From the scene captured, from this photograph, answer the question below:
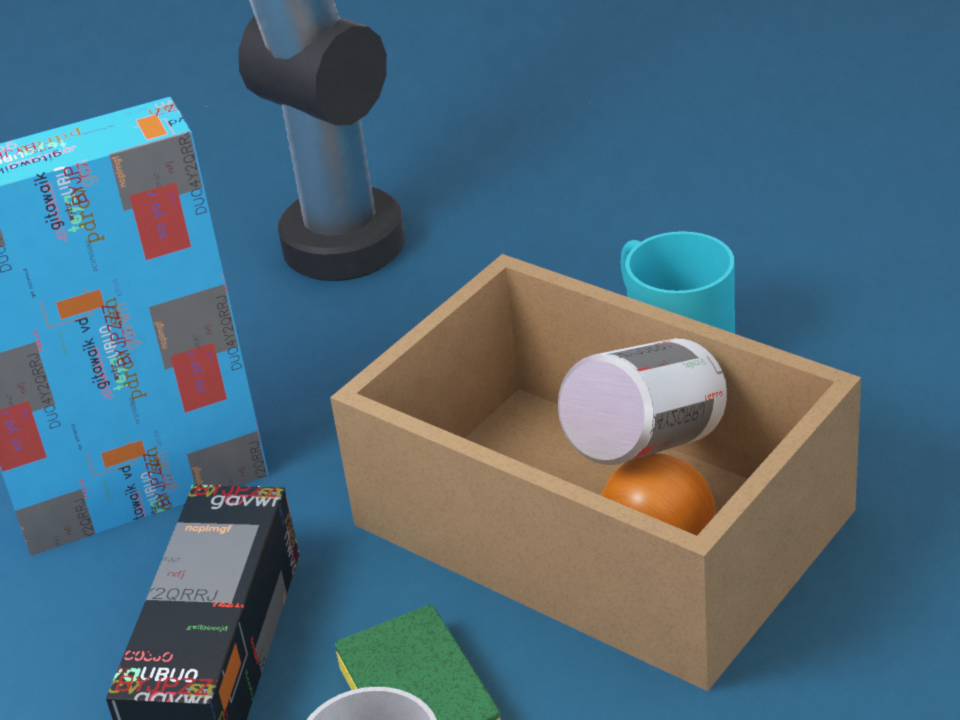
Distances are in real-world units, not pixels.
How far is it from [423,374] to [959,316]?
451mm

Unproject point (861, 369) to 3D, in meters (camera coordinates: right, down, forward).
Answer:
(0.298, 0.007, 1.377)

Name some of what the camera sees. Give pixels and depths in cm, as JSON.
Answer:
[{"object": "box", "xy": [114, 329], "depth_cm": 122.0}]

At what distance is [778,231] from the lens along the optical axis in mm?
1538

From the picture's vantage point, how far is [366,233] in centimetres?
153.5

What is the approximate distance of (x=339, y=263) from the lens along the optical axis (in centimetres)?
152.8

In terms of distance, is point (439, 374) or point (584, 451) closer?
point (584, 451)

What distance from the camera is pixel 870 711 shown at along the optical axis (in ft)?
3.63

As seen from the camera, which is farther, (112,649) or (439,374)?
(439,374)

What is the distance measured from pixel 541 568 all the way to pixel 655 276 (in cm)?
32.7

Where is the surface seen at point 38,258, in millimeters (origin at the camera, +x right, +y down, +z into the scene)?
(-292, -67, 1167)

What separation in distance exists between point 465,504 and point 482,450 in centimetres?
4.9

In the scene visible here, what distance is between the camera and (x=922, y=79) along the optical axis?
172.2cm

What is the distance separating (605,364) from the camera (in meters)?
1.16

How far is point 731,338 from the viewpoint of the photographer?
48.32 inches

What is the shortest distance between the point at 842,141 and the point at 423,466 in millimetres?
650

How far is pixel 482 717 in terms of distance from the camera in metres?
1.10

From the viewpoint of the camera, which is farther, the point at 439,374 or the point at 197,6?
the point at 197,6
